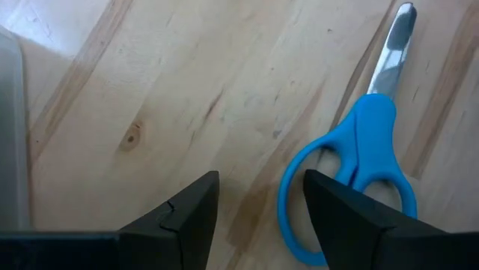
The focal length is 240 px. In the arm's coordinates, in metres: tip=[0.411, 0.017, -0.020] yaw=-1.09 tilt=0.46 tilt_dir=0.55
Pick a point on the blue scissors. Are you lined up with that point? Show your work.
Blue scissors: pixel (359, 176)
Going straight down, the gripper lands at: (263, 179)
Error right in the picture ≈ 0.041 m
Error up in the picture ≈ 0.001 m
Picture right, in the arm's axes = (cos(yaw), sin(yaw)) = (cos(-1.09), sin(-1.09)) = (0.462, -0.887)
Picture up, in the arm's axes = (-sin(yaw), cos(yaw)) = (0.887, 0.462)
Move = error right * picture right + error up * picture up = 0.041 * (0.462, -0.887) + 0.001 * (0.887, 0.462) = (0.020, -0.036) m
Goal = tip + move = (0.411, 0.017) + (0.020, -0.036) = (0.431, -0.019) m
Length of the move = sqrt(0.020^2 + (-0.036)^2) = 0.041 m
Lined up (within 0.02 m)? 0.041 >= 0.02, so no
